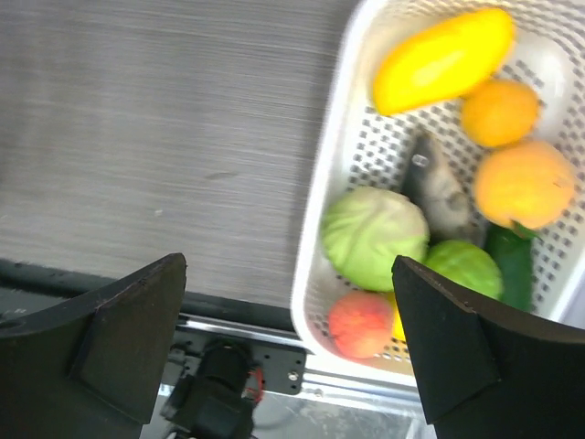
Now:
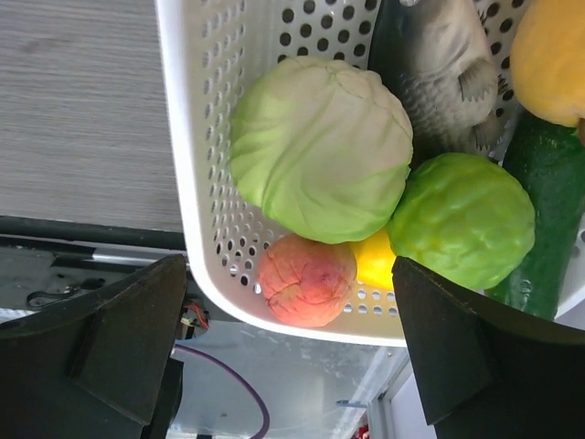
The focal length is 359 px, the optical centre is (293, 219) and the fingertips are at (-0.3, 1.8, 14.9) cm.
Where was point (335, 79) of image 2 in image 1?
[386, 194]
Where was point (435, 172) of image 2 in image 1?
[441, 246]
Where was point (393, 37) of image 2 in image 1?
[411, 181]
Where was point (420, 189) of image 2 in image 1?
[433, 255]
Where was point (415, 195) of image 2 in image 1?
[430, 258]
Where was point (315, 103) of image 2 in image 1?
[377, 204]
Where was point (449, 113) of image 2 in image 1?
[444, 217]
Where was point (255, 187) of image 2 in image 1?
[341, 248]
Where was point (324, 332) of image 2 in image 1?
[368, 367]
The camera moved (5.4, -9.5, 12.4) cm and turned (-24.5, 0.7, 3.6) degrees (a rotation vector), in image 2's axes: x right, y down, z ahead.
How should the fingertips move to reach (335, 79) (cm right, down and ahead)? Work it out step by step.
In image 1: (386, 194)
Lens distortion: small
With the camera's turn undone = (386, 194) rotated by (24.5, -0.7, -3.6) degrees = (387, 18)
Disparity in y = 18 - 79 = -61 px
Pixels from centre = 18 - 219 = -201 px
Depth = (focal length · move down - pixels from centre · move ahead) / disparity = (359 · (-9.5) - (-201) · 12.4) / (-61) = (-3410.5 - (-2492.4)) / (-61) = -918.1 / (-61) = 15.1 cm
Right of the camera = (x - centre x) · depth / focal length = (335 - 293) · 15.1 / 359 = 1.8 cm
Down from the camera = (y - centre y) · depth / focal length = (79 - 219) · 15.1 / 359 = -5.9 cm
From the fingertips = (right, down, depth) - fingertips = (1.8, -5.9, 15.1) - (-0.3, 1.8, 14.9) = (2.1, -7.7, 0.2) cm
Would the fingertips close on that exact spot? no
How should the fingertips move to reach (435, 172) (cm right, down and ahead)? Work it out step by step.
In image 1: (441, 246)
Lens distortion: small
With the camera's turn undone = (441, 246) rotated by (24.5, -0.7, -3.6) degrees = (442, 77)
Disparity in y = 77 - 172 = -95 px
Pixels from centre = 77 - 219 = -142 px
Depth = (focal length · move down - pixels from centre · move ahead) / disparity = (359 · (-9.5) - (-142) · 12.4) / (-95) = (-3410.5 - (-1760.8)) / (-95) = -1649.7 / (-95) = 17.4 cm
Right of the camera = (x - centre x) · depth / focal length = (435 - 293) · 17.4 / 359 = 6.9 cm
Down from the camera = (y - centre y) · depth / focal length = (172 - 219) · 17.4 / 359 = -2.3 cm
From the fingertips = (right, down, depth) - fingertips = (6.9, -2.3, 17.4) - (-0.3, 1.8, 14.9) = (7.2, -4.1, 2.5) cm
Would the fingertips close on that exact spot? no
